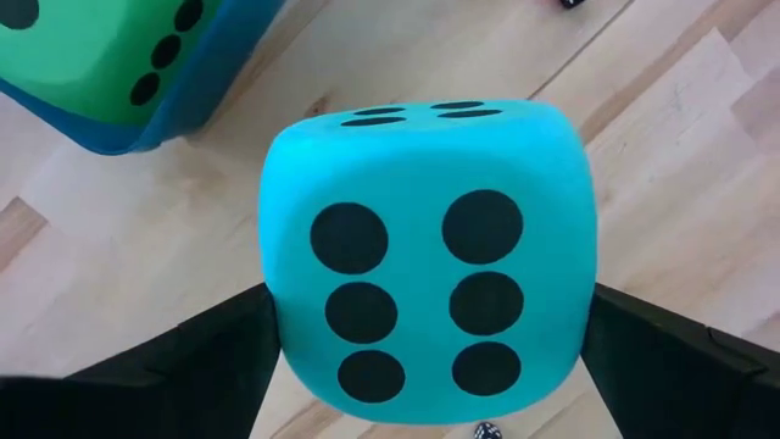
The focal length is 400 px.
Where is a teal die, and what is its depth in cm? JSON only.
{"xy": [429, 206], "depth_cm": 8.3}
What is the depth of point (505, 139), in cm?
8.1
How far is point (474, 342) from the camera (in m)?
0.093
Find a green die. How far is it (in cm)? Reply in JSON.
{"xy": [93, 53], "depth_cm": 14.7}
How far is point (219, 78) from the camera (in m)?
0.204
